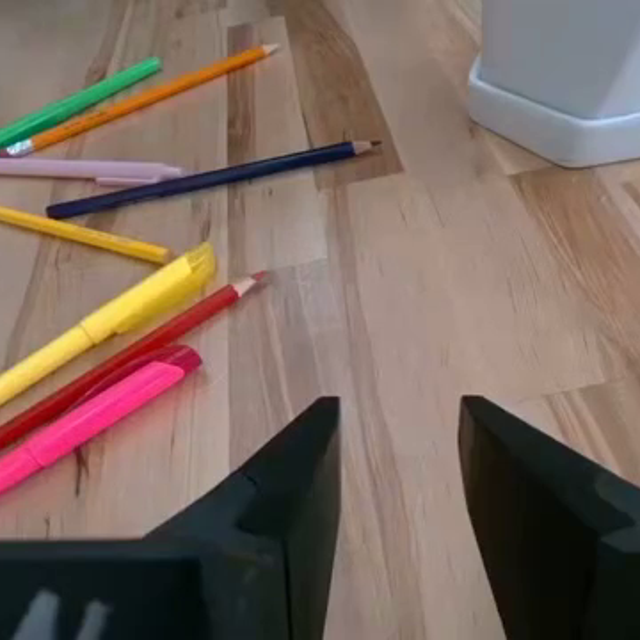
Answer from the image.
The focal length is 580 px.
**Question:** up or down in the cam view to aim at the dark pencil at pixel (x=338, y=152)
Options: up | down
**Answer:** up

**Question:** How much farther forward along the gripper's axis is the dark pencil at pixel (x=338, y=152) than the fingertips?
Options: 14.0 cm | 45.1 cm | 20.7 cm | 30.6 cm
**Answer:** 20.7 cm

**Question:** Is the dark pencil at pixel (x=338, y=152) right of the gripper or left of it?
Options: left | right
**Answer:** left

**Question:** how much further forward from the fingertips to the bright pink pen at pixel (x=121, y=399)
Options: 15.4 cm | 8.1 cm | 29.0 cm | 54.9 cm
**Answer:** 8.1 cm

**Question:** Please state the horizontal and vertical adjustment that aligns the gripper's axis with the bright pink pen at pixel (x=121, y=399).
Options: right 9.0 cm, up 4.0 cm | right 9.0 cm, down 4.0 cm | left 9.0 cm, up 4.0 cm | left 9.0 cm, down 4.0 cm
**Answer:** left 9.0 cm, down 4.0 cm

